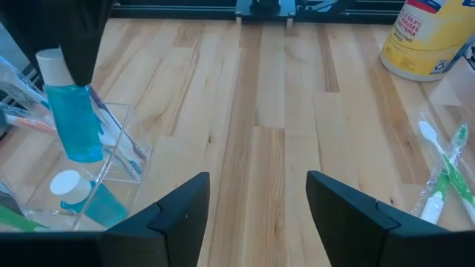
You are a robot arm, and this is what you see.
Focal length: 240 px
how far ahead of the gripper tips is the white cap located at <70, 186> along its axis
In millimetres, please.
Approx. 69 millimetres
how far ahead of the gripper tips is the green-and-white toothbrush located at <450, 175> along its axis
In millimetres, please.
Approx. 150 millimetres
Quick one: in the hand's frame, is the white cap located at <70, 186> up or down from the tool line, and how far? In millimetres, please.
48 millimetres down
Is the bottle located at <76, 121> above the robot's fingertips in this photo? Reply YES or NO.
YES
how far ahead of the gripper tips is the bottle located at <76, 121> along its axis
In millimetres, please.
Approx. 79 millimetres
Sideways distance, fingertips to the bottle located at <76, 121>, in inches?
5.3 inches to the left
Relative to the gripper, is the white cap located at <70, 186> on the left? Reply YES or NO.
YES
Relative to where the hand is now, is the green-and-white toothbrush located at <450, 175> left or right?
Right
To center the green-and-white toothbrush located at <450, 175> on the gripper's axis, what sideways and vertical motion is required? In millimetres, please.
237 millimetres to the right, 83 millimetres down
